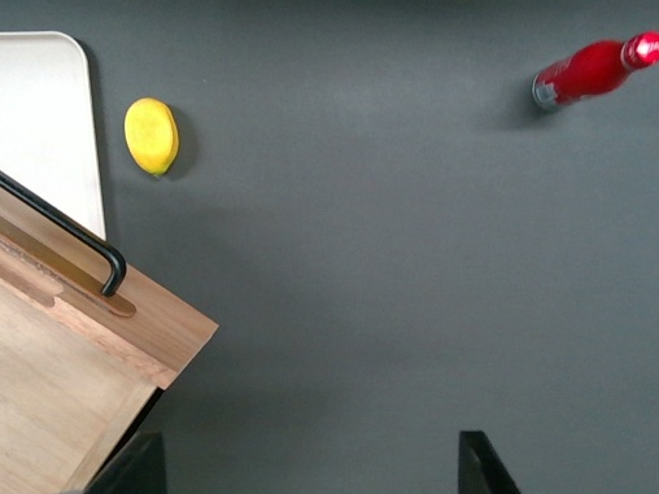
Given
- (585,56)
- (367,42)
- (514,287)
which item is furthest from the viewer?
(514,287)

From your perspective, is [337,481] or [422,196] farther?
[337,481]

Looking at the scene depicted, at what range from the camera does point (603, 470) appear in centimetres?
68.3

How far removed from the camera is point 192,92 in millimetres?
603

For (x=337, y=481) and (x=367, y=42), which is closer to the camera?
(x=367, y=42)

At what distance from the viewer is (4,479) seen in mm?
335

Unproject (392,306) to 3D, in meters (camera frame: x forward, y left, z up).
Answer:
(0.644, -0.081, -0.078)

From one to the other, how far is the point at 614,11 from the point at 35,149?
71.5 cm

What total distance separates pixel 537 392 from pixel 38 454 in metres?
0.59

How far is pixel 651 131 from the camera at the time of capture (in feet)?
2.05

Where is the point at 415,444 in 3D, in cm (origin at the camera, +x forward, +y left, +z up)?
(66.9, -11.8, -27.0)

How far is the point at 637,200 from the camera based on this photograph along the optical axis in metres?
0.64

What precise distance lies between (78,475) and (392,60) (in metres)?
0.53

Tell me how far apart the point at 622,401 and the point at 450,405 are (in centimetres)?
24.1

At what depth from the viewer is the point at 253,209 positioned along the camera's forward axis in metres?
0.62

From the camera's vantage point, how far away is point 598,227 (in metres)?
0.64

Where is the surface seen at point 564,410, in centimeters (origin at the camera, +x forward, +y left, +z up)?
(66.9, -32.4, -22.5)

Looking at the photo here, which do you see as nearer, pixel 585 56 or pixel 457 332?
pixel 585 56

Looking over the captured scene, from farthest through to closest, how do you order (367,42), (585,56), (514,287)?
(514,287)
(367,42)
(585,56)

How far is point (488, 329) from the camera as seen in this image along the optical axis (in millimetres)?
651

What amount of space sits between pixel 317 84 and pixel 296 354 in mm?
338

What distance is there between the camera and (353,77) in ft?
1.99

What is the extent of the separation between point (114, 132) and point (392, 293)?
39.3 centimetres
